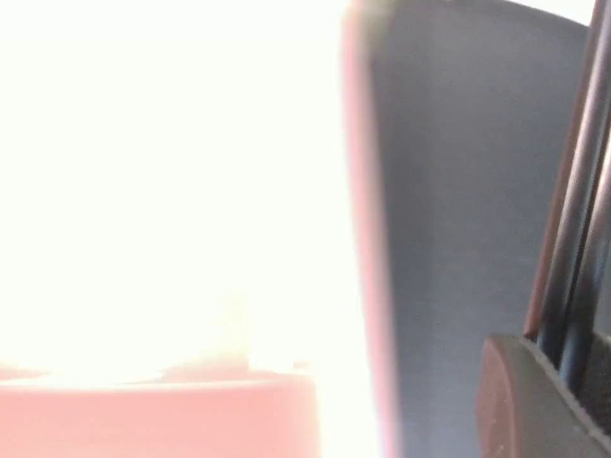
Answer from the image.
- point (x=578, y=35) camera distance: 12 in
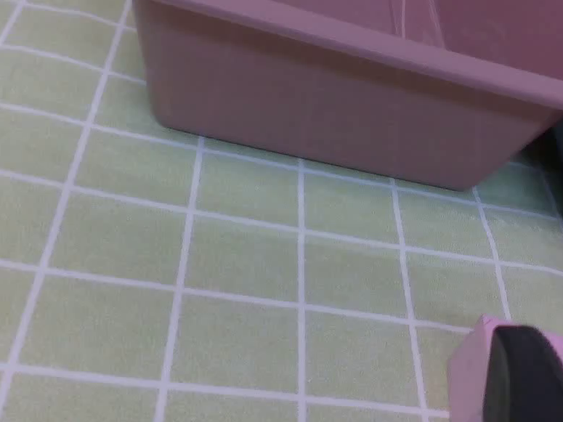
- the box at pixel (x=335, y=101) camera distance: 11 in
